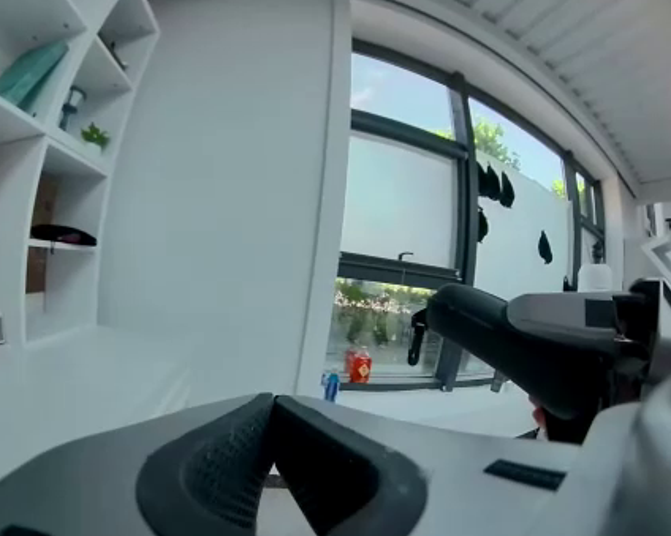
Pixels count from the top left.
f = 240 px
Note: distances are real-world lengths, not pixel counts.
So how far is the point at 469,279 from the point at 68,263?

77.1 inches

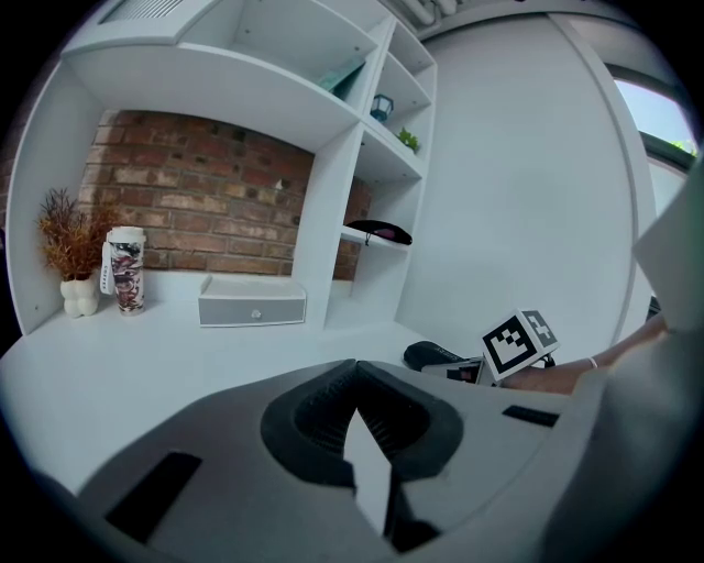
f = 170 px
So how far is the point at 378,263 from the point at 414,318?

11.2 inches

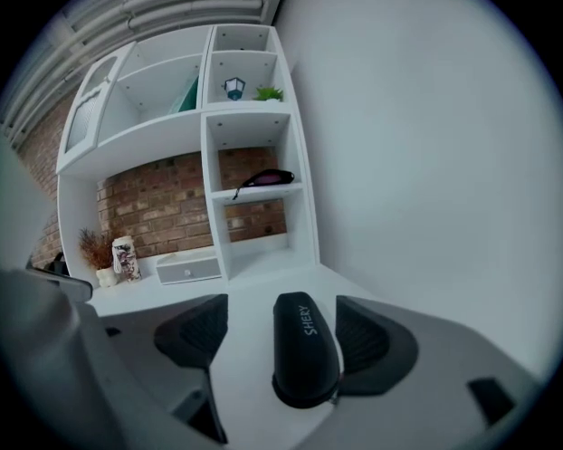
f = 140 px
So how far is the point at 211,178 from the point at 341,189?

17.2 inches

